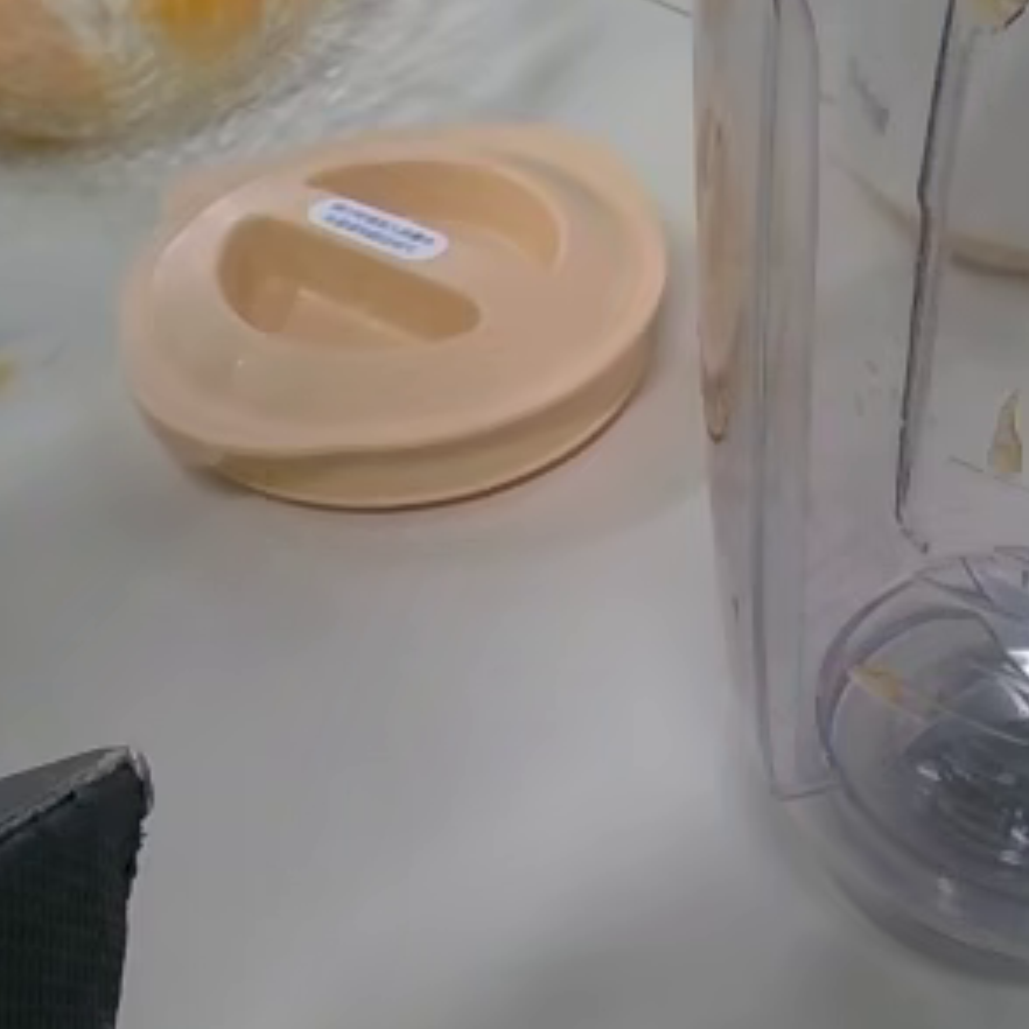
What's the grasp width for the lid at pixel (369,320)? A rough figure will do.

12 cm.

